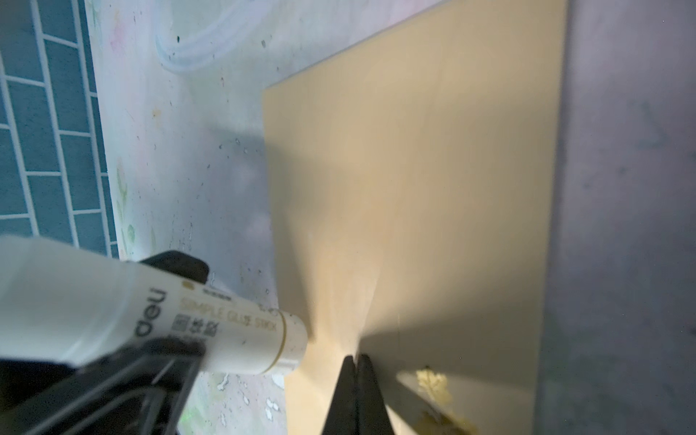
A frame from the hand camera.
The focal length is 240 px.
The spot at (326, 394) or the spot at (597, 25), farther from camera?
spot at (326, 394)
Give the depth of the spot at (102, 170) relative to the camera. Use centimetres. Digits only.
44.7
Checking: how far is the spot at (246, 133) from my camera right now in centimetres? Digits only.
13.2
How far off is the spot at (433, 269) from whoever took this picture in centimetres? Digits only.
7.5
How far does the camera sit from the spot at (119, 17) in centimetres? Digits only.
24.5
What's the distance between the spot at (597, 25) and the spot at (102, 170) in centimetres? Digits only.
64.8
